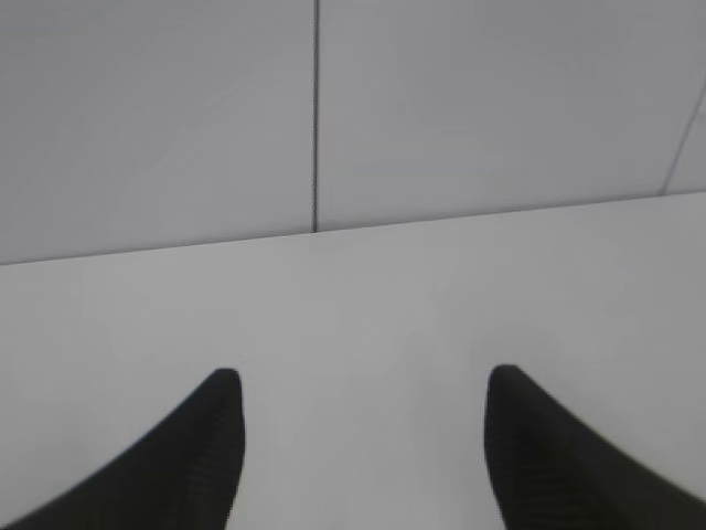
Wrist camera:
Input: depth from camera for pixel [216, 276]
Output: 468 mm
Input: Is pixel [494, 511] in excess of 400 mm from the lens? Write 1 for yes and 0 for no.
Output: 0
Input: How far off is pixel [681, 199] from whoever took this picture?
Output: 573 mm
